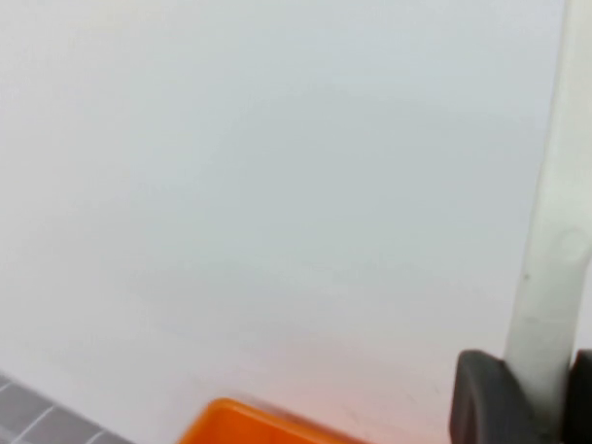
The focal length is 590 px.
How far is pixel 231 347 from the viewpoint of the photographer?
13.17 inches

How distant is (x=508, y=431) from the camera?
0.085 m

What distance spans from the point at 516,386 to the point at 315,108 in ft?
0.588

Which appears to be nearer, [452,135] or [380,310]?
[452,135]

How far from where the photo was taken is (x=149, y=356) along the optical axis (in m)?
0.366

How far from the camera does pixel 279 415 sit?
346mm

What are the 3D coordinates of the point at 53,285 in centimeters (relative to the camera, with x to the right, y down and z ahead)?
(-15.2, 4.0, 37.4)

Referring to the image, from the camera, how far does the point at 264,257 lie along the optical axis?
0.298 meters

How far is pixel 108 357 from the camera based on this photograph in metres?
0.382

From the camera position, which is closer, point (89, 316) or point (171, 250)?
point (171, 250)

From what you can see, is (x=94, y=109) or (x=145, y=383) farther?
(x=145, y=383)

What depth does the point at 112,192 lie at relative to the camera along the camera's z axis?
32.1 cm

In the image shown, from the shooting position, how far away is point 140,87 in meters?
0.289

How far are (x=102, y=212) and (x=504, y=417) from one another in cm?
28.2

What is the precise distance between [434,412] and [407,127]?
148 mm

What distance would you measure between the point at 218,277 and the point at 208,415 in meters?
0.080

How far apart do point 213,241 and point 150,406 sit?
148mm

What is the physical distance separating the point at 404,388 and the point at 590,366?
0.652 feet

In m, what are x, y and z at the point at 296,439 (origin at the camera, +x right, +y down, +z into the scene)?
(0.001, 0.118, 0.319)

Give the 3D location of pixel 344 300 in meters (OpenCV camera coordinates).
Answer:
(0.024, 0.039, 0.289)

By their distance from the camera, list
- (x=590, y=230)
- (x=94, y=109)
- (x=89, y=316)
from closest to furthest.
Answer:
(x=590, y=230), (x=94, y=109), (x=89, y=316)

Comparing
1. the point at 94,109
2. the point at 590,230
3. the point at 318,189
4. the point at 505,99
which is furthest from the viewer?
the point at 94,109

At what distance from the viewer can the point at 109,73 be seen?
0.965 ft
